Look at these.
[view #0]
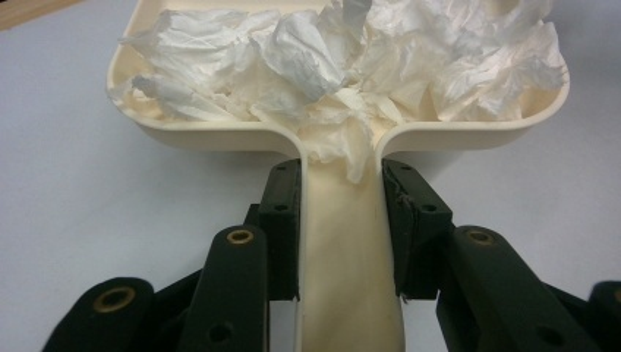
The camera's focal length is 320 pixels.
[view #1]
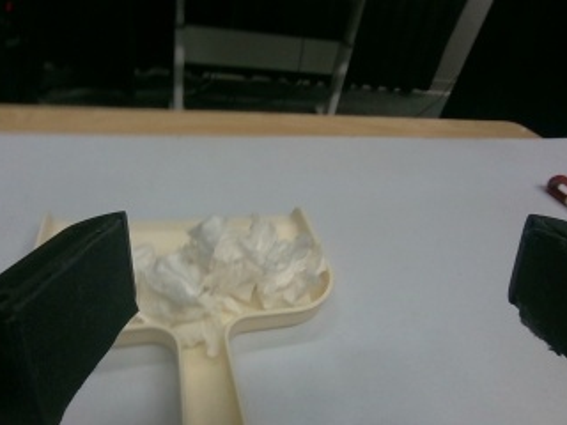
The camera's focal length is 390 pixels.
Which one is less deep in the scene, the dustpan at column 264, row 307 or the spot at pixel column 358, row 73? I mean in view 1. dustpan at column 264, row 307
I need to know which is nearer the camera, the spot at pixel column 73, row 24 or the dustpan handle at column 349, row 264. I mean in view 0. dustpan handle at column 349, row 264
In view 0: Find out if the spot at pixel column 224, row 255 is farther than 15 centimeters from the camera no
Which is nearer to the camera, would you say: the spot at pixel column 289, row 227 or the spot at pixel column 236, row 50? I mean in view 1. spot at pixel column 289, row 227
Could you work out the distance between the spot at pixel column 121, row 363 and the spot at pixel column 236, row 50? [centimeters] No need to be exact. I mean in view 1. 166
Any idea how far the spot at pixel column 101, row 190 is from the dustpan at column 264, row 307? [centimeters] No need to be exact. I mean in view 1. 16
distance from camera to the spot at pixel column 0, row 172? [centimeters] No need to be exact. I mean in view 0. 18
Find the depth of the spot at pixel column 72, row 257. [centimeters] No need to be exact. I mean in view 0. 15
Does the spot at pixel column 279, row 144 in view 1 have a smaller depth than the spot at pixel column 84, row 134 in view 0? no
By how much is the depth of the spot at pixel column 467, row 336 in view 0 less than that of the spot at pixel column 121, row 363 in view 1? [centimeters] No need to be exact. 13
